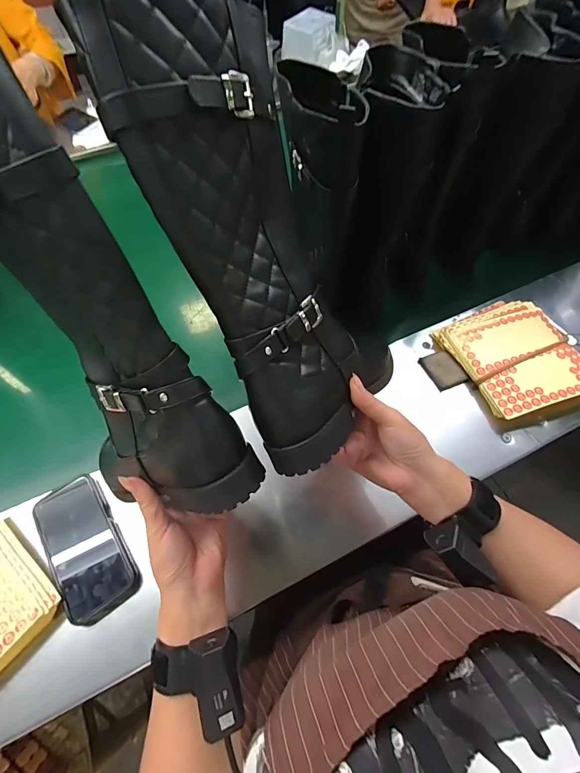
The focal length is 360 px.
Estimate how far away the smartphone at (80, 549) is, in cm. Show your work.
Edges: (50, 492), (106, 615)
Actual span across the line of sight ≈ 16.6 cm
Span in the image = √((106 − 50)² + (615 − 492)²) = 135 px
Distance from the camera = focal length × actual span / span in the image = 360 × 16.6 / 135 = 44.3 cm
